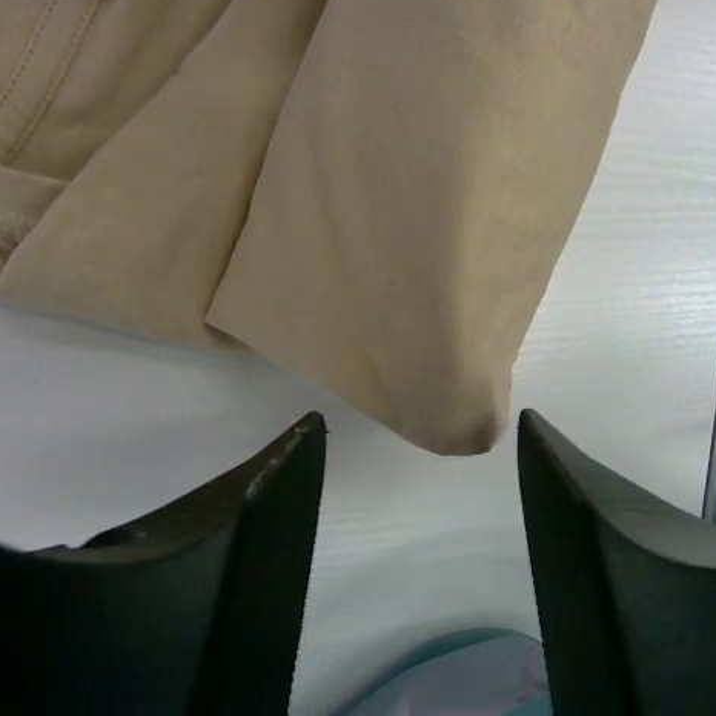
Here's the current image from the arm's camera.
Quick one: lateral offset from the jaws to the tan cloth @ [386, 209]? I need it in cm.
left: 0.7 cm
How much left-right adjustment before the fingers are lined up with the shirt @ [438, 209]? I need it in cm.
right: 0.5 cm
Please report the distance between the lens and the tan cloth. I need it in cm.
14.6 cm
